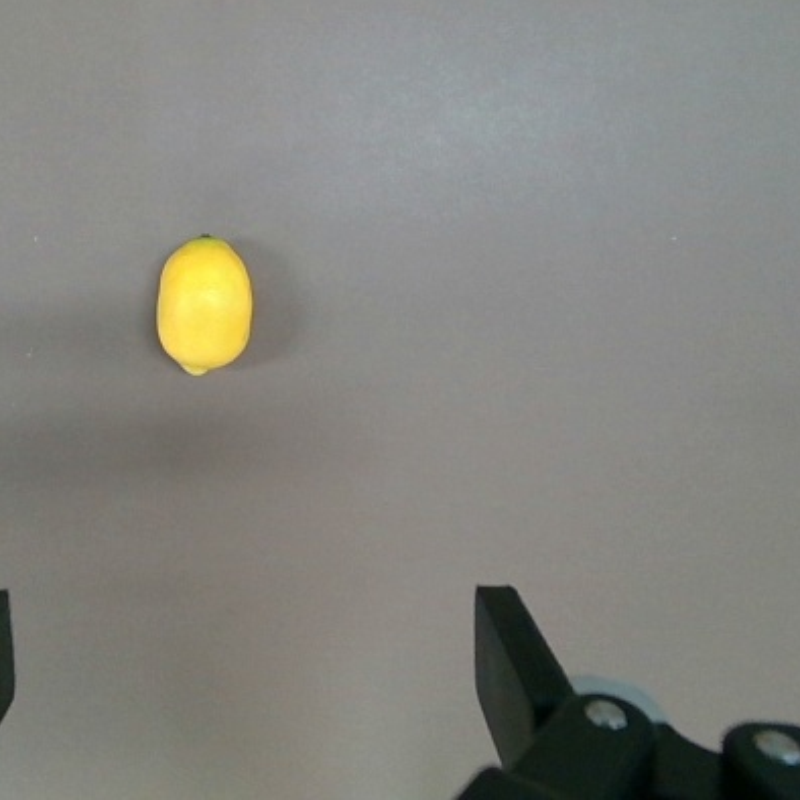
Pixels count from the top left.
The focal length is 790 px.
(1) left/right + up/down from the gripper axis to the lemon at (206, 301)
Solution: Left 4.1 cm; up 3.1 cm.
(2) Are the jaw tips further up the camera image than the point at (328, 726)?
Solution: Yep.
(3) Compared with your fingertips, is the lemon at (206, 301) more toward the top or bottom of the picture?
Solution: Top.
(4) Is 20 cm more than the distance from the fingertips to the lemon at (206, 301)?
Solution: Nope.
